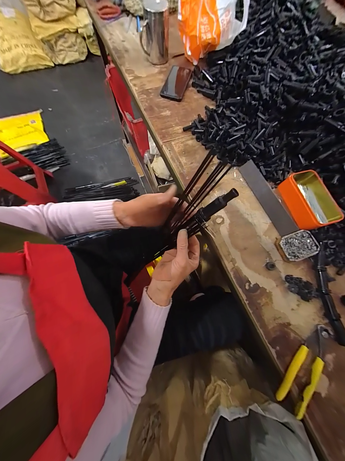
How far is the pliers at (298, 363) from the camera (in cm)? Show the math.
Edge pixels: (332, 332), (295, 415)
Actual size across the line of sight ≈ 17.4 cm
Apparent size = √((332 - 295)² + (415 - 332)²) = 91 px
Focal length ≈ 150 px
Distance from the camera = focal length × actual size / apparent size = 150 × 17.4 / 91 = 28.7 cm
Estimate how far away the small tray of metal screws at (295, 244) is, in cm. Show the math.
Edge pixels: (279, 253), (315, 239)
Actual size across the line of sight ≈ 9.2 cm
Apparent size = √((315 - 279)² + (253 - 239)²) = 39 px
Distance from the camera = focal length × actual size / apparent size = 150 × 9.2 / 39 = 35.4 cm
